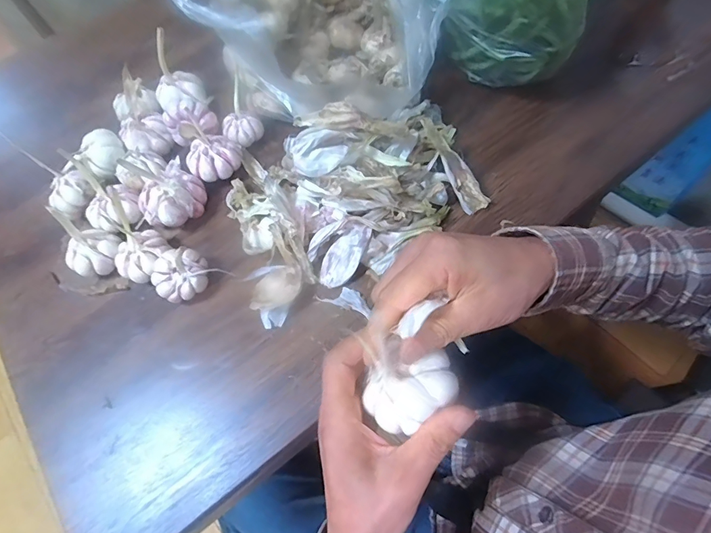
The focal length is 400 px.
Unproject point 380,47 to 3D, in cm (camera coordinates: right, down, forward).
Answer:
(3.1, -26.5, 48.2)

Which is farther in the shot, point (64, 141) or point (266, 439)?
point (64, 141)

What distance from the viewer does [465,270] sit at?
22.7 cm

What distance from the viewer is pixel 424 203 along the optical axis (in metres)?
0.38

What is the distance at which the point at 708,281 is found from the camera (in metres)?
0.30

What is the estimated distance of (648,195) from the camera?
1062mm

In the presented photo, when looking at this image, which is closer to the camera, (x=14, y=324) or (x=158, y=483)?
(x=158, y=483)

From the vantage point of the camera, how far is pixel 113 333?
1.302ft

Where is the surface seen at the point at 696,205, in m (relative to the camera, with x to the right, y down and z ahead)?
(0.908, -0.163, 1.031)

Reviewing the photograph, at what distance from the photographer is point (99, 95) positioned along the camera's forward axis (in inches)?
21.73

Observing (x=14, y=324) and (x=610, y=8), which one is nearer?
(x=14, y=324)

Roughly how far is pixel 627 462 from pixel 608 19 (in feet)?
1.74

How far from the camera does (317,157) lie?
36.7 cm

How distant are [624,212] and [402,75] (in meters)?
1.05

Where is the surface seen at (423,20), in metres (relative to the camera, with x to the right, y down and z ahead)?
(0.072, -0.260, 0.420)

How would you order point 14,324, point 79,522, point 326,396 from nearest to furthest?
point 326,396, point 79,522, point 14,324

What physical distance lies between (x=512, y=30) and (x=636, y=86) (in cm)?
20.5

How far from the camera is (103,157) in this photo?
44.9 cm

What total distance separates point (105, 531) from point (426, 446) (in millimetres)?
277

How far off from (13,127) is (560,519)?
2.398 ft

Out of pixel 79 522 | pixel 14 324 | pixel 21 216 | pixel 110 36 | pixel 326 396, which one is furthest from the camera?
pixel 110 36

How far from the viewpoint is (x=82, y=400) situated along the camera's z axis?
36.9 centimetres

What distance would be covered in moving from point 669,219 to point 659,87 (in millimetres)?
803
